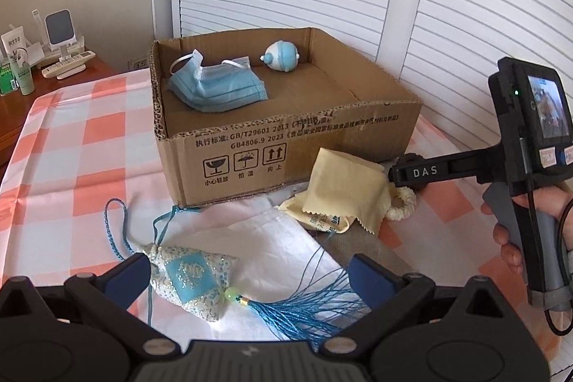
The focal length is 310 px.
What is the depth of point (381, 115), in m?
0.260
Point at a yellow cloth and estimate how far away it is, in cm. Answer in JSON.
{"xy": [344, 191], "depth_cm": 23.2}
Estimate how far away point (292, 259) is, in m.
0.217
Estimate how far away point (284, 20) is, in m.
0.633
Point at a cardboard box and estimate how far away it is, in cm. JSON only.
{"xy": [295, 150], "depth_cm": 25.6}
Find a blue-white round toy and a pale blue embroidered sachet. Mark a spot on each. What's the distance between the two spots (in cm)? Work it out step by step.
Blue-white round toy: at (280, 57), depth: about 41.0 cm
Pale blue embroidered sachet: at (191, 286), depth: about 18.6 cm
Gap in the image plane: about 25.8 cm
Depth gap = 41.0 - 18.6 = 22.4 cm
Distance = sqrt(gap in the image plane^2 + depth gap^2) = sqrt(25.8^2 + 22.4^2) = 34.2 cm
